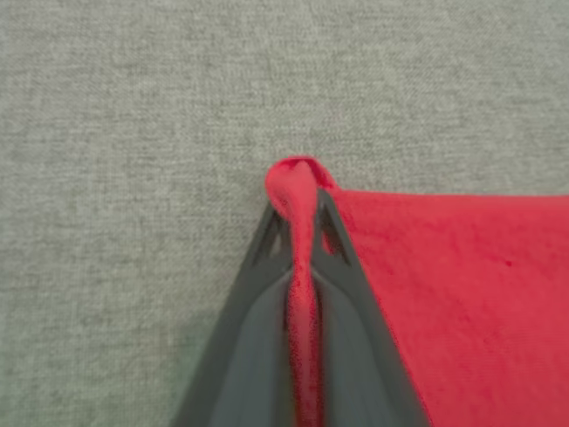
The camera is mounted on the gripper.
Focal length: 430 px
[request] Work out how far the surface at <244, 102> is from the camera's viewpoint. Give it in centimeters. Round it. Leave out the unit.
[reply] 10
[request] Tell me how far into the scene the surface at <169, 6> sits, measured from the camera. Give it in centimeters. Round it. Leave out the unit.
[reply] 11
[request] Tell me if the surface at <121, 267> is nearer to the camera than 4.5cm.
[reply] No
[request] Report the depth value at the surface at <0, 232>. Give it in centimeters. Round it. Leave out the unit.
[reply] 9
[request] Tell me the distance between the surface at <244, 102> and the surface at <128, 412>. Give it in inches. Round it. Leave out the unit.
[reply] 3
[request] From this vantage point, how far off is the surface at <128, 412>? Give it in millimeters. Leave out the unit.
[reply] 79
